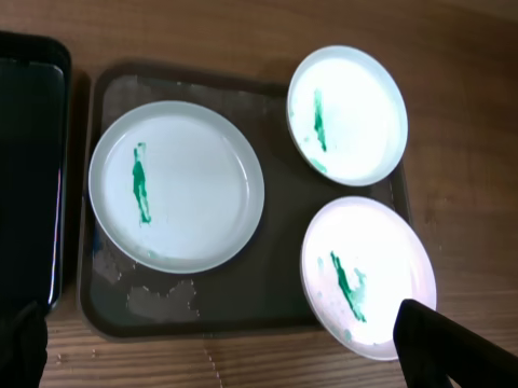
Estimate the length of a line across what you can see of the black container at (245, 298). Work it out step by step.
Actual span ≈ 29.5 cm
Edges: (240, 332), (251, 81)
Span in the image = √((251 − 240)² + (332 − 81)²) = 251 px
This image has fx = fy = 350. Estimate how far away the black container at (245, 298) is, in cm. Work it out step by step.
Depth = focal length × actual span ÷ span in the image = 350 × 29.5 ÷ 251 = 41.1 cm
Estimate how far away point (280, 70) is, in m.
0.469
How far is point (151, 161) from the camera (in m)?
0.379
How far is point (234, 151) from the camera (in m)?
0.406
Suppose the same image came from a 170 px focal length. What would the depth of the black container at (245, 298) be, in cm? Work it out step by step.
Depth = focal length × actual span ÷ span in the image = 170 × 29.5 ÷ 251 = 20.0 cm
